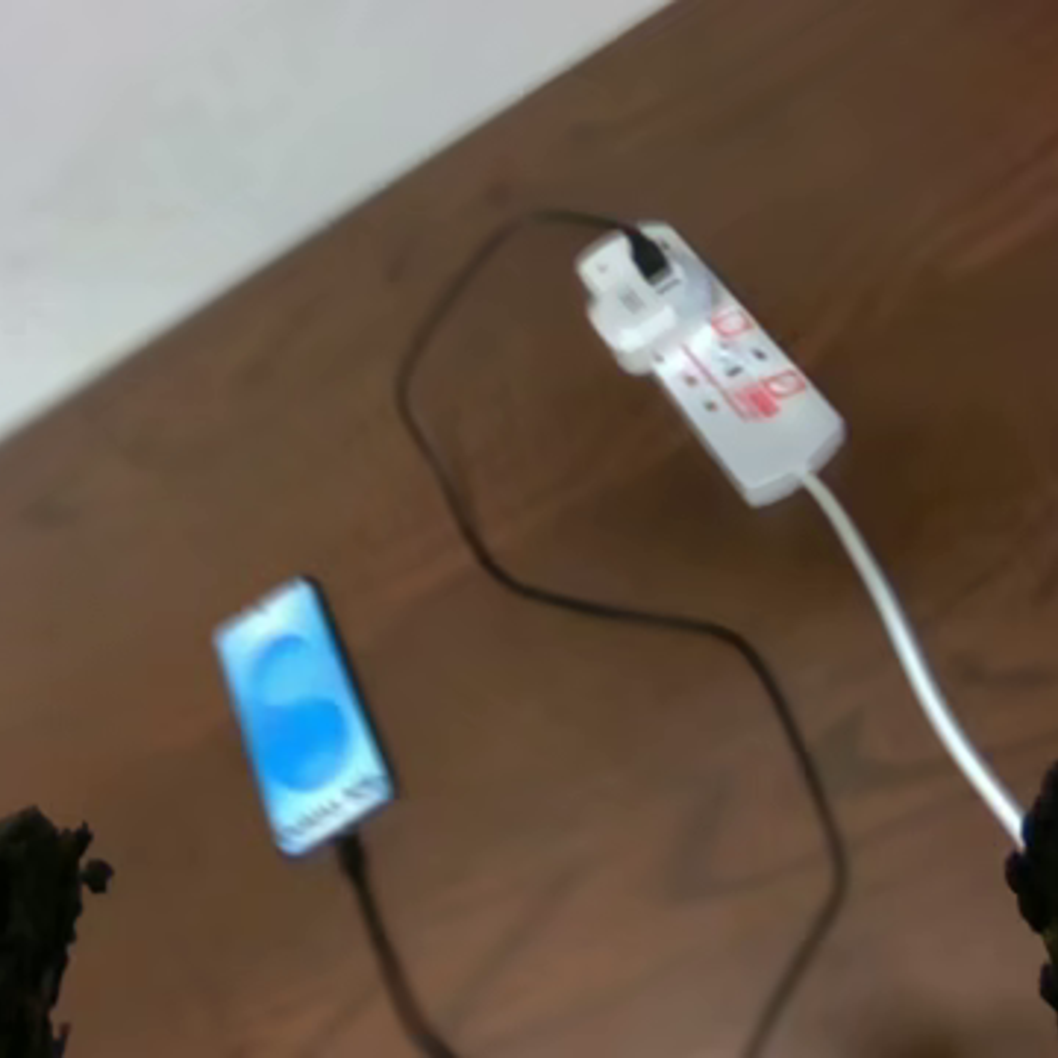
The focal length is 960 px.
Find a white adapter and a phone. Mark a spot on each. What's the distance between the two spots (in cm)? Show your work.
White adapter: at (677, 327), depth ≈ 53.6 cm
Phone: at (318, 762), depth ≈ 54.1 cm
Difference across the image ≈ 31.8 cm
Depth difference = 54.1 - 53.6 = 0.5 cm
Distance = √(difference across the image² + depth difference²) = √(31.8² + 0.5²) = 31.8 cm
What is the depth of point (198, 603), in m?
0.632
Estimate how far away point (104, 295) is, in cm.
72.1
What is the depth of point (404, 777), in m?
0.526
